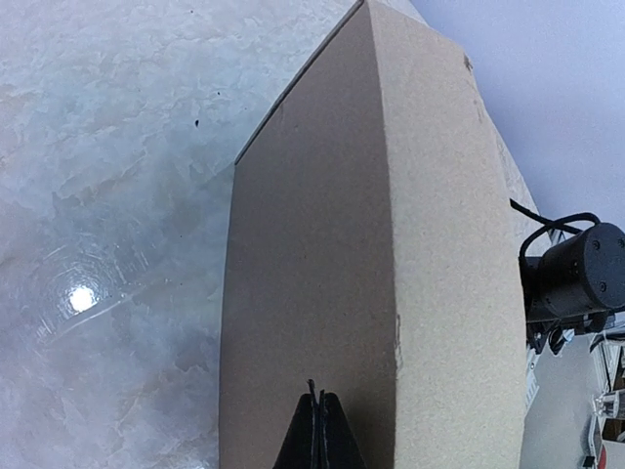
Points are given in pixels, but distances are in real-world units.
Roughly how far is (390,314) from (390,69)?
3.40 inches

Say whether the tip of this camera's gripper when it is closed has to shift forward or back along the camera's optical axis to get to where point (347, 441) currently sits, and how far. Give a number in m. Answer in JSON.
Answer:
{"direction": "back", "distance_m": 0.027}

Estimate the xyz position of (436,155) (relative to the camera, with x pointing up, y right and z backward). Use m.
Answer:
(0.027, 0.042, -0.111)

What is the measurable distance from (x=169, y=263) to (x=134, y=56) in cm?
19.1

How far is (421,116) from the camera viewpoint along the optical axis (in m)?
0.114

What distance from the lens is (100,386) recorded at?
0.183 m

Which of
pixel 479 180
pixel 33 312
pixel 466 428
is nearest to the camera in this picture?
pixel 466 428

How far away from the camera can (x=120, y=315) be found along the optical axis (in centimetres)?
20.4

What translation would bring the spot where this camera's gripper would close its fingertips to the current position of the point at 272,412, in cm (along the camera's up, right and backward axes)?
(-3.0, -2.0, -4.8)

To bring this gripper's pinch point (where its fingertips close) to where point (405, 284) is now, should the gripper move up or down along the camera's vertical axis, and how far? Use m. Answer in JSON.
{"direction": "up", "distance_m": 0.037}

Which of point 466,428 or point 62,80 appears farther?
point 62,80

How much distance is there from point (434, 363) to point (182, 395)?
190 millimetres

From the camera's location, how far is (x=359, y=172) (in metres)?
0.115

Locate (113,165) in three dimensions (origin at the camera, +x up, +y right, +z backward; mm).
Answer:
(52, -150, -226)

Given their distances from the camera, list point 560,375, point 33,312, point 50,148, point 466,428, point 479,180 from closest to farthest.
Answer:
point 466,428 → point 479,180 → point 33,312 → point 50,148 → point 560,375

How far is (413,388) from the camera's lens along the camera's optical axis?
3.28 inches

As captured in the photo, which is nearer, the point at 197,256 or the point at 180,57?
the point at 197,256

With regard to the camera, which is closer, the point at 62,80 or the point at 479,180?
the point at 479,180

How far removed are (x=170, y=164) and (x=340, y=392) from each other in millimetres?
216

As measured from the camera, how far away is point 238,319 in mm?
203

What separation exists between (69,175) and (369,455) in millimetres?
253

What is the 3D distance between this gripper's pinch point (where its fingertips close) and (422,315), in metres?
0.041

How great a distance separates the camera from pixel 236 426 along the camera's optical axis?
0.183 m

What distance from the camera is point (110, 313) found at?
201 millimetres

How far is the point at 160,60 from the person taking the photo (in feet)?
0.867

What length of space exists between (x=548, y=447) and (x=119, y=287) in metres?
0.667

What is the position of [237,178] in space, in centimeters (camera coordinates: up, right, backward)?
(4.4, -5.8, -26.0)
